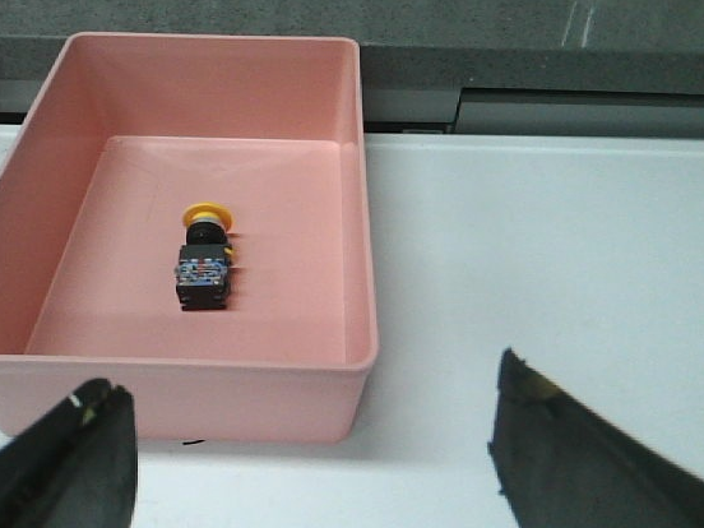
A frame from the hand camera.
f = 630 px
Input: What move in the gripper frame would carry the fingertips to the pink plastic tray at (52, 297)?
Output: left 183 mm, then down 124 mm, then forward 318 mm
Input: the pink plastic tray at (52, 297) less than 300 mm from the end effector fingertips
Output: nope
